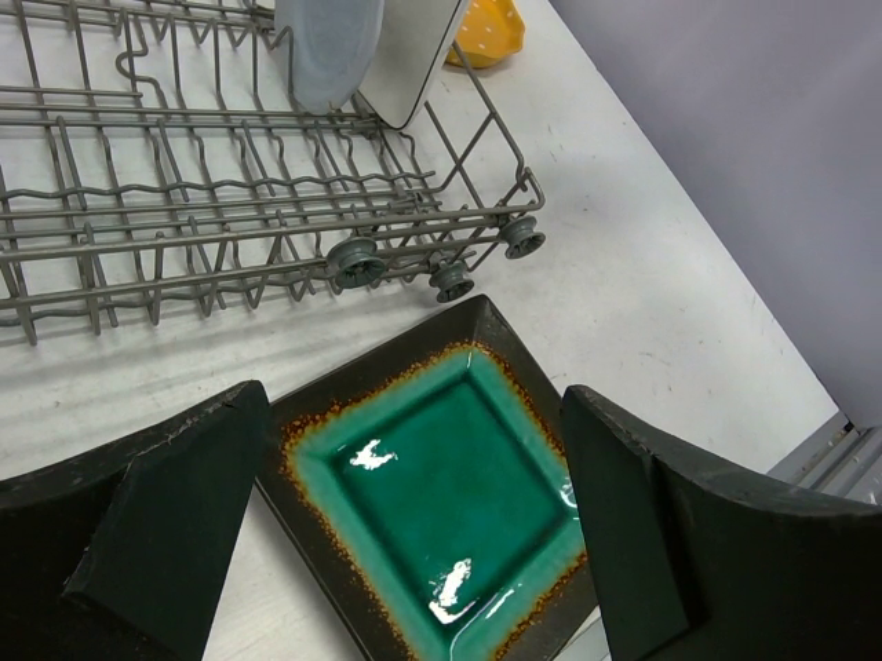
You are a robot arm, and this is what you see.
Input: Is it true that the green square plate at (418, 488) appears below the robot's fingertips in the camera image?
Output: yes
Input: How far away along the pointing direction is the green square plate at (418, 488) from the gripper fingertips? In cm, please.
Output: 5.5
